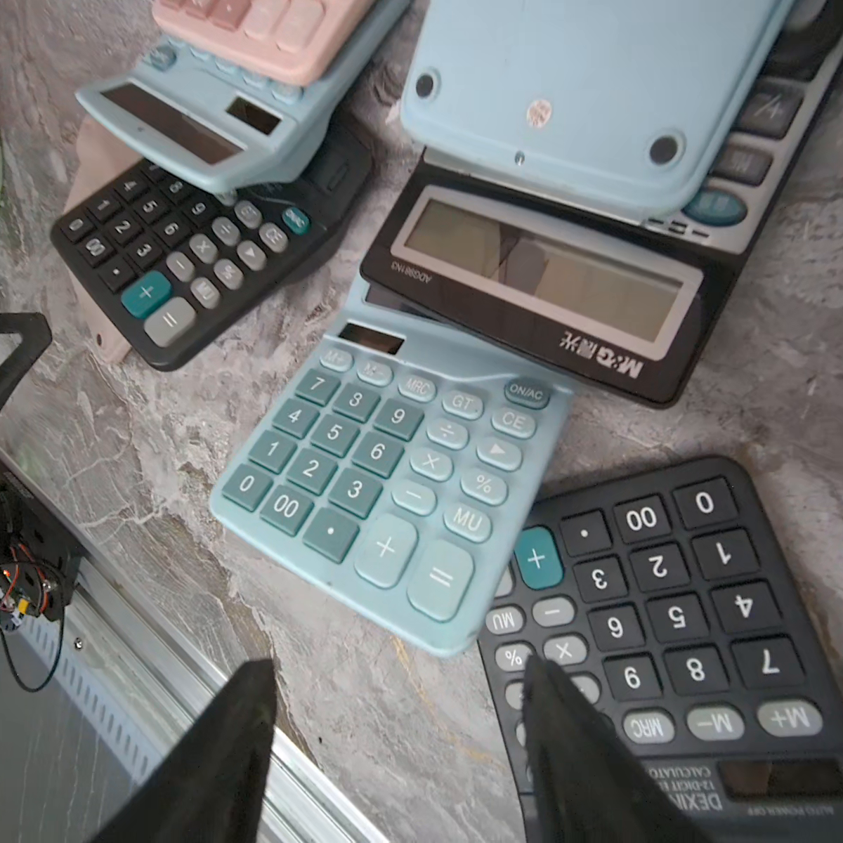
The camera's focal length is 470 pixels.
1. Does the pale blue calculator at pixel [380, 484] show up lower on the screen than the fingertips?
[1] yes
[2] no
[2]
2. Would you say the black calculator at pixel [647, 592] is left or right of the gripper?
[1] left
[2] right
[2]
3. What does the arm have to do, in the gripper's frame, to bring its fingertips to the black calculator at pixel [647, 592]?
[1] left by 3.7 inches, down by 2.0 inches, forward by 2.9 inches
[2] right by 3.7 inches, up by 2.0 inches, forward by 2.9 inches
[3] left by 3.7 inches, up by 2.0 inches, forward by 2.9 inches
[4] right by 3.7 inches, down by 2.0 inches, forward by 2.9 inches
[4]
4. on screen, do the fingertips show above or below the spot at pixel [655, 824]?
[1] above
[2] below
[1]
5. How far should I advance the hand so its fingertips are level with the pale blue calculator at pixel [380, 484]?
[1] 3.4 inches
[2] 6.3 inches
[1]
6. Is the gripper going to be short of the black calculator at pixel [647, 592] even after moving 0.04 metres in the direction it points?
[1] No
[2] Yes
[2]
